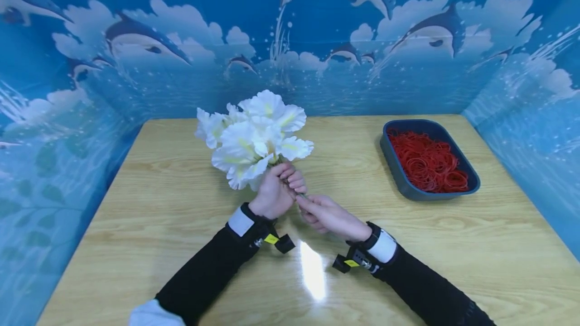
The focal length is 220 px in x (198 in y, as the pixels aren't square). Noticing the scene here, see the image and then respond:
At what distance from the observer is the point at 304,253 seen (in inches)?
16.85

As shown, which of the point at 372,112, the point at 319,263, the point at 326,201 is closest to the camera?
the point at 326,201

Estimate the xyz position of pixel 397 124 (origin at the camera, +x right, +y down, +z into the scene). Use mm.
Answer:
(294, -119, 595)

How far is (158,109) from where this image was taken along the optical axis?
0.619m

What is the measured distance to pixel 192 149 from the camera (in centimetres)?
59.1

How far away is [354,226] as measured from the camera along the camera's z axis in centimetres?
33.8

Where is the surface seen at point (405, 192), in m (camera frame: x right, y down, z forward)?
(0.267, 0.075, 0.501)

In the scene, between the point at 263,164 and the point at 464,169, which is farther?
the point at 464,169

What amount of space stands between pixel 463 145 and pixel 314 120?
44.9 centimetres

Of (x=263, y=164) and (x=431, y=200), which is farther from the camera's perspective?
(x=431, y=200)

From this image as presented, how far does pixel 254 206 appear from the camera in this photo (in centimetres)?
34.1

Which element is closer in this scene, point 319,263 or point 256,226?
point 256,226

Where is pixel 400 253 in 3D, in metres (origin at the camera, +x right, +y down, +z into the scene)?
(0.172, 0.157, 0.338)

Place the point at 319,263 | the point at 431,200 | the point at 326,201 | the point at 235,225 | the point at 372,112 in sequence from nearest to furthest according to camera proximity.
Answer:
the point at 235,225, the point at 326,201, the point at 319,263, the point at 431,200, the point at 372,112

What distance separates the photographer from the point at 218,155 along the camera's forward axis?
1.206ft

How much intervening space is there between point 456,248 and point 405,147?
25.9cm

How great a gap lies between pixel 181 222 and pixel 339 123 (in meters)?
0.511

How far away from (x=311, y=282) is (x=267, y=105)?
365 mm

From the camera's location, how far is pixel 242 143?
1.145ft

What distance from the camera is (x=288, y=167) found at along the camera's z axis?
1.284 feet

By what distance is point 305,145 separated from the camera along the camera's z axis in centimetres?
40.1

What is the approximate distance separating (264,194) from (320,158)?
26.5cm

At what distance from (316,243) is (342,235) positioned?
4.38 inches
